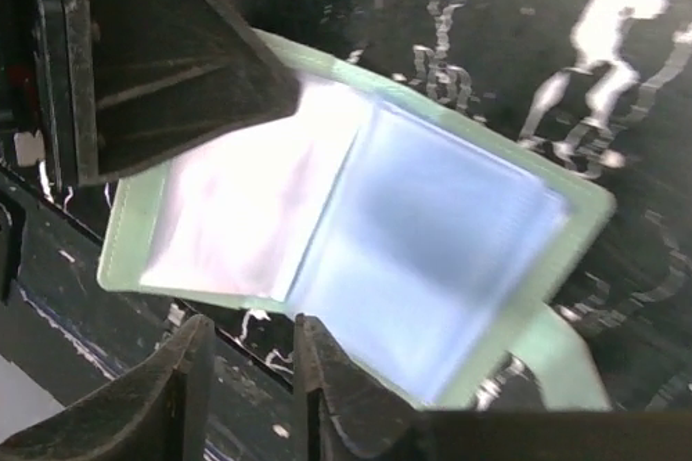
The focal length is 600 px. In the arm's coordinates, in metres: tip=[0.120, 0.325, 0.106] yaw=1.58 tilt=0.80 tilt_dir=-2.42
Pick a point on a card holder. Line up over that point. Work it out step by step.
Card holder: at (417, 240)
Going straight down, the gripper lands at: (385, 248)
Offset right in the picture ≈ 0.011 m
Offset up in the picture ≈ 0.005 m
Picture right, in the arm's axes = (cos(yaw), sin(yaw)) = (cos(1.58), sin(1.58)) = (-0.009, 1.000)
Picture up, in the arm's axes = (-sin(yaw), cos(yaw)) = (-1.000, -0.009)
Move = offset right × picture right + offset up × picture up = 0.011 × (-0.009, 1.000) + 0.005 × (-1.000, -0.009) = (-0.005, 0.011) m
New position = tip + move = (0.120, 0.325) + (-0.005, 0.011) = (0.115, 0.336) m
Length of the move = √((-0.005)² + 0.011²) = 0.012 m
Lined up already (within 0.02 m)? 0.012 < 0.02, so yes
